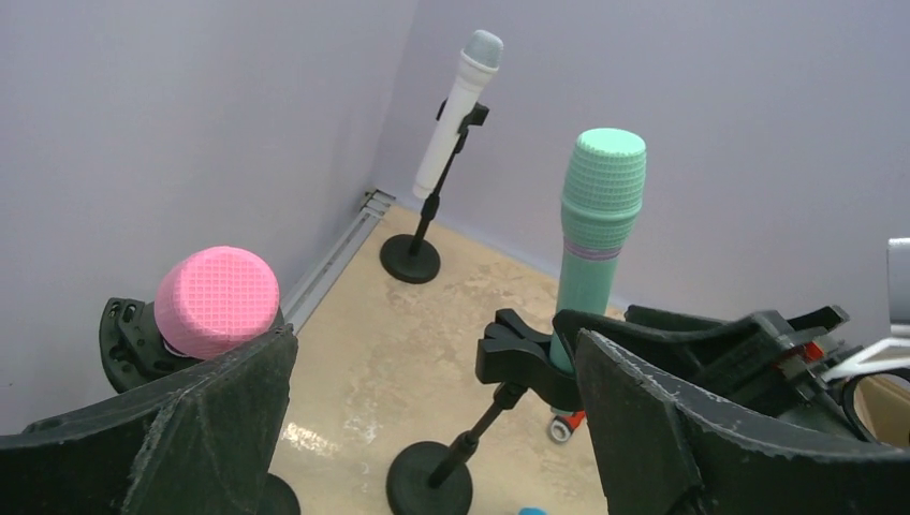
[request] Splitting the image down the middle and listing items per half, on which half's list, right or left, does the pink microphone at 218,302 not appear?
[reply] right
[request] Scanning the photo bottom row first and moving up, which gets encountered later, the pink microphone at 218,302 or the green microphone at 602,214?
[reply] the green microphone
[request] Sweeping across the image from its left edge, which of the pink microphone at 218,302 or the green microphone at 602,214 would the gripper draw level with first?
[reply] the pink microphone
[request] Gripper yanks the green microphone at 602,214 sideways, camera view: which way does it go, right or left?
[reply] left
